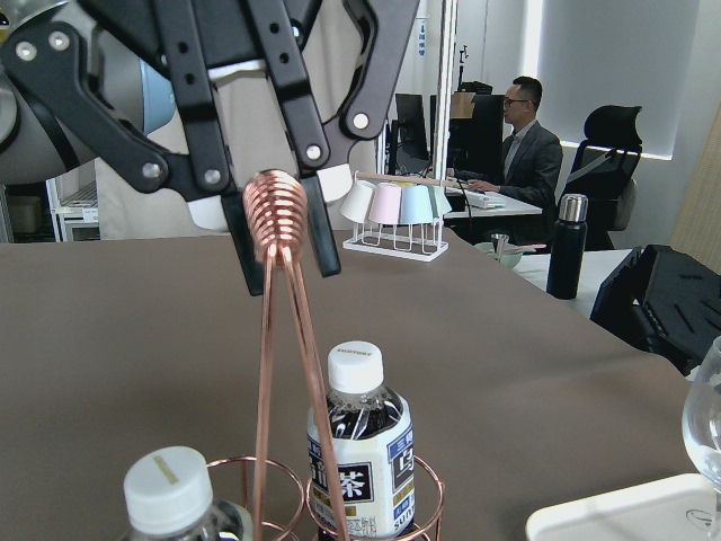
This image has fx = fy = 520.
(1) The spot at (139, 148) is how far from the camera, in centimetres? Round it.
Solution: 16 centimetres
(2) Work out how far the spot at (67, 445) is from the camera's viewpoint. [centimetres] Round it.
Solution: 55 centimetres
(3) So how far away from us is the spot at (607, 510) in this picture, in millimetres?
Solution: 467 millimetres
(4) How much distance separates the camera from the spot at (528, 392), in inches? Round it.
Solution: 26 inches
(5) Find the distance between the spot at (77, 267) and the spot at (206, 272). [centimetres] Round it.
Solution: 28 centimetres
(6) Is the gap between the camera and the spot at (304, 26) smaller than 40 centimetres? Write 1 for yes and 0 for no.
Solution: 1
